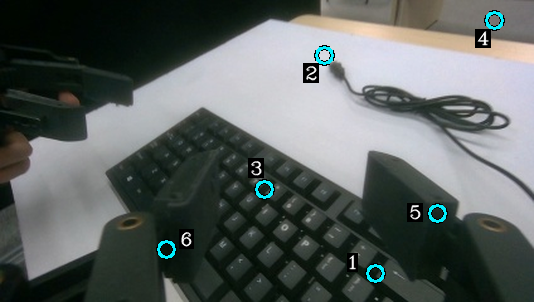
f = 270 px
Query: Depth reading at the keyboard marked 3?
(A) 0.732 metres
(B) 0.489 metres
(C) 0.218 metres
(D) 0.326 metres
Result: C
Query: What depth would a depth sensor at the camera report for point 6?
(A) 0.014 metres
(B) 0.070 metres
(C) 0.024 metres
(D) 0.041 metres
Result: B
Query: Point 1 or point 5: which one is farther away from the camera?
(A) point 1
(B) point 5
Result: A
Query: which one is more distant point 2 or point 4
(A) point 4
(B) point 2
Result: A
